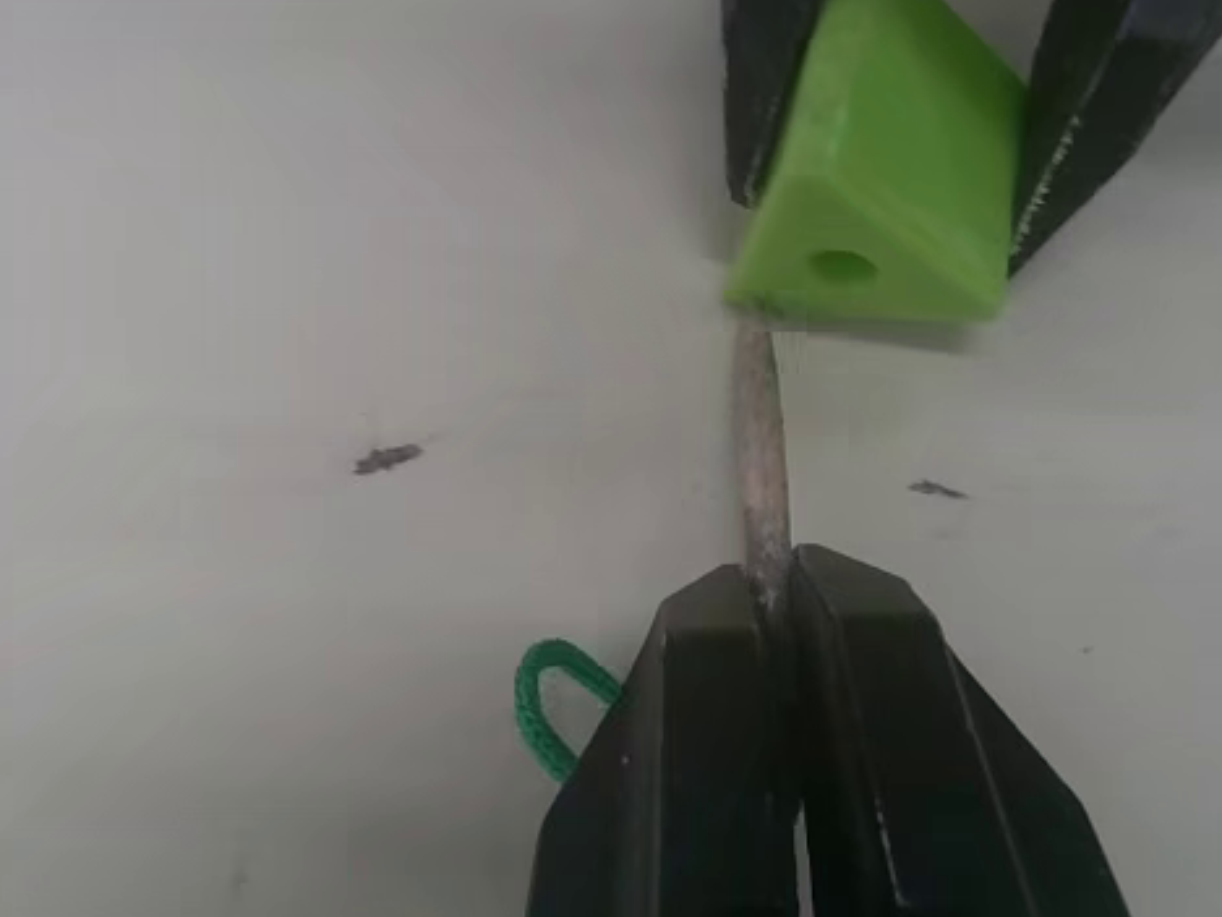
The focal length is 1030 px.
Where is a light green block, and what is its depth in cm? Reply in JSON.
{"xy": [881, 223], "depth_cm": 10.1}
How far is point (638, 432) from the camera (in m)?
0.11
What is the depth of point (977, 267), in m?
0.11
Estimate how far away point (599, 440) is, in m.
0.11
